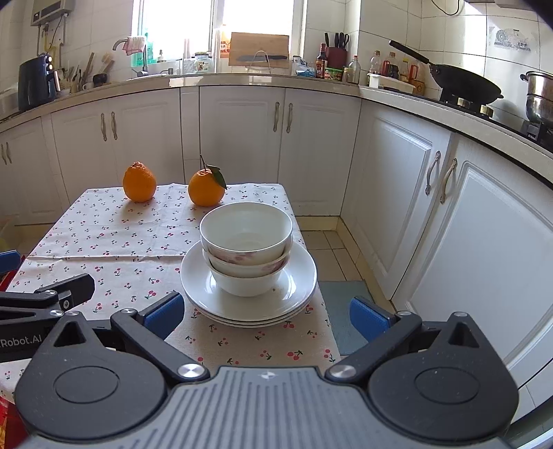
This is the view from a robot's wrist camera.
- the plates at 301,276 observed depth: 355 mm
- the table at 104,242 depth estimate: 430 mm
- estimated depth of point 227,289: 311 mm
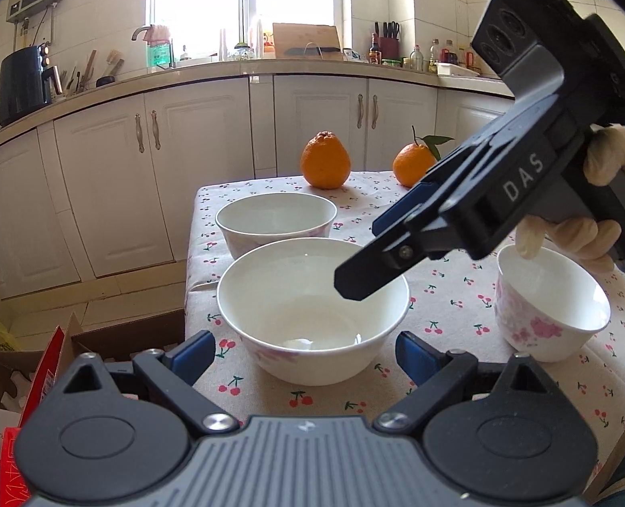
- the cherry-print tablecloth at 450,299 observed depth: 245 mm
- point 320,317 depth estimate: 213 mm
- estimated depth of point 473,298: 245 mm
